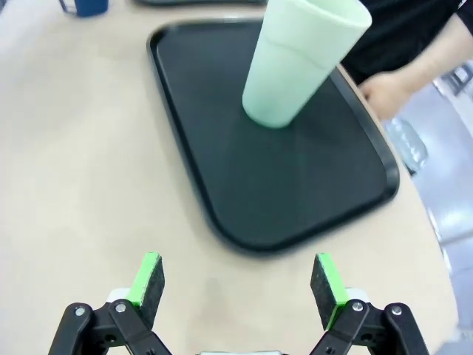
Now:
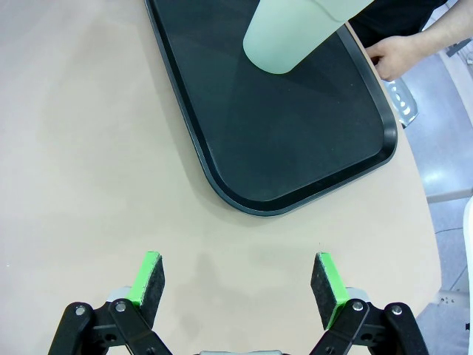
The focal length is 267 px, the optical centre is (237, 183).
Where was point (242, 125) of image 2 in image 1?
[241, 173]
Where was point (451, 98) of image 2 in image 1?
[461, 138]
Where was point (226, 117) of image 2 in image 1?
[227, 166]
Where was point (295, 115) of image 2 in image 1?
[294, 163]
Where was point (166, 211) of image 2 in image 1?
[168, 254]
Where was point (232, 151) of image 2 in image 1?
[232, 198]
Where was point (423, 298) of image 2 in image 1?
[439, 336]
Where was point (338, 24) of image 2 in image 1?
[325, 72]
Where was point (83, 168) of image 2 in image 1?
[92, 210]
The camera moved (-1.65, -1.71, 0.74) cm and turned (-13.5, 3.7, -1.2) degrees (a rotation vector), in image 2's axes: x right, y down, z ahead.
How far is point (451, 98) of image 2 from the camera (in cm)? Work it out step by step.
Match in image 1: (461, 138)
Lens distortion: too large to triangulate
Depth ≈ 176.9 cm
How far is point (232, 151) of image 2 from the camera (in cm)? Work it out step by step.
Match in image 1: (232, 198)
Lens distortion: small
Without the rotation = (232, 198) rotated by (13.5, -3.7, 1.2) degrees = (215, 134)
Shift in x = 215 - 232 = -17 px
Pixels from centre = 215 - 237 = -22 px
Depth = (focal length · move right - pixels from centre · move ahead) / shift = (267 · (-1.65) - (-22) · 0.74) / (-17) = (-440.55 - (-16.28)) / (-17) = -424.27 / (-17) = 25.0 cm
